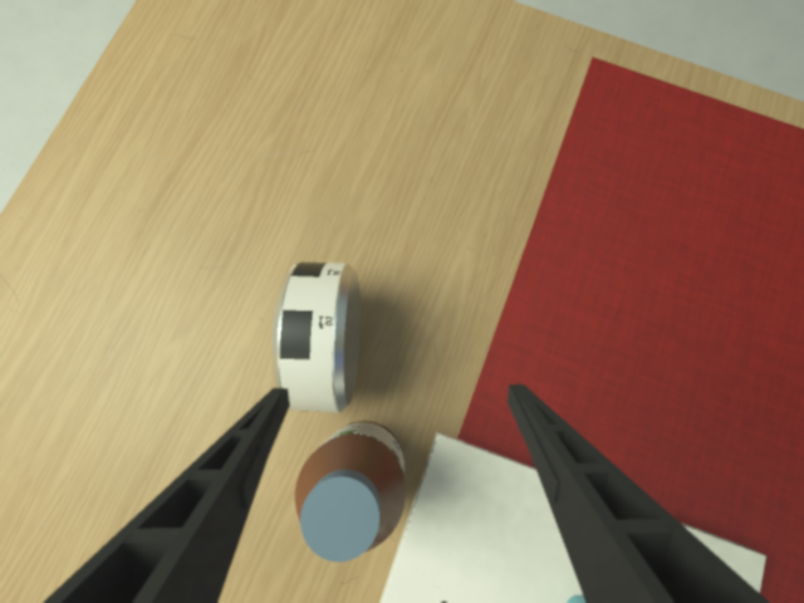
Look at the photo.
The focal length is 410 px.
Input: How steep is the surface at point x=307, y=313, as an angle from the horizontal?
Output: 9°
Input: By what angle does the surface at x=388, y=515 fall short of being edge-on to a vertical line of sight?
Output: 30°
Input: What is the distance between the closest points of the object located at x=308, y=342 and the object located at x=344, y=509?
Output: 0.9 cm
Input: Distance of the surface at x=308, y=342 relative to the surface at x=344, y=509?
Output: 7.5 cm
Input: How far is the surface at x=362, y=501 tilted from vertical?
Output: 90°
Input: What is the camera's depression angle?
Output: 79°
